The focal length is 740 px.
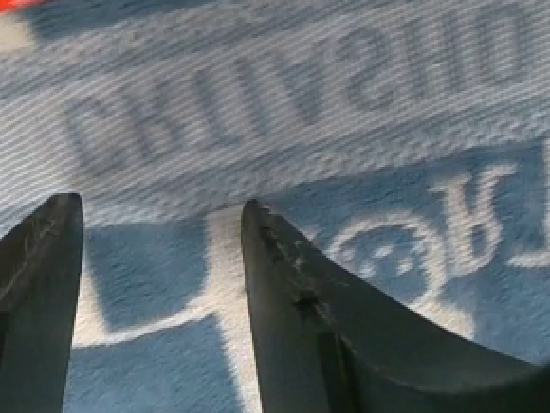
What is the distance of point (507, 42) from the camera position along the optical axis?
0.483ft

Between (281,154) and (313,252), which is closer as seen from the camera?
(313,252)

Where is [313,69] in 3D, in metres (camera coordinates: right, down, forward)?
(0.007, -0.027, 0.146)

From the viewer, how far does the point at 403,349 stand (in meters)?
0.082

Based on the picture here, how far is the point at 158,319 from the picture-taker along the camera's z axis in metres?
0.177

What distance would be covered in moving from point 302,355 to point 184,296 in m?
0.081

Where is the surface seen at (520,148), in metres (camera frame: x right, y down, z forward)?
(0.050, -0.012, 0.160)

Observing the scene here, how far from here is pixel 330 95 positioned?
5.90 inches

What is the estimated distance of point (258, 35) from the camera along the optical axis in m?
0.141

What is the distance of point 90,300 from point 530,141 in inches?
4.04

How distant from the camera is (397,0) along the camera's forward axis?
140 mm

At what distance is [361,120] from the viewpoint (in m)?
0.153

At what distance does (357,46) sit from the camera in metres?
0.145

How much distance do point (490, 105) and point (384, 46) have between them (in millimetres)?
26

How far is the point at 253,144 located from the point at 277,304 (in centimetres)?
4.8

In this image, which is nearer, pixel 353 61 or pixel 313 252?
pixel 313 252

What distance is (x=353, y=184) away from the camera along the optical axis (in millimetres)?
161

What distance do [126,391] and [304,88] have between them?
92mm

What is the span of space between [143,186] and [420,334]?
84 mm

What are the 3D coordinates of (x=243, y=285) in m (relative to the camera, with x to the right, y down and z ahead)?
(-0.008, 0.018, 0.174)

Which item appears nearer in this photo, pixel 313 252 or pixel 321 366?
pixel 321 366

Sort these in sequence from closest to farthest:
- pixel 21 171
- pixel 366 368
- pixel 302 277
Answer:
pixel 366 368 → pixel 302 277 → pixel 21 171

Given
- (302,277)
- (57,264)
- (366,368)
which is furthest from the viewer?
(57,264)
